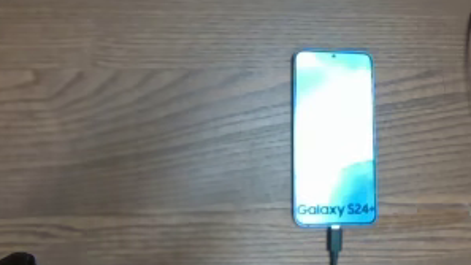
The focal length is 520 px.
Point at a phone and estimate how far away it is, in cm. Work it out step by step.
Location: (333, 73)
Edges: (331, 50), (335, 223)
Size in pixels = sqrt((335 - 331)^2 + (223 - 50)^2) = 173 px
True size ≈ 15.7 cm
Distance = focal length * true size / size in pixels = 520 * 15.7 / 173 = 47.2 cm
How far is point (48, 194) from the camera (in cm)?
42.7
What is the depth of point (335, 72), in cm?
47.9
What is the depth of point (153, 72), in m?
0.459
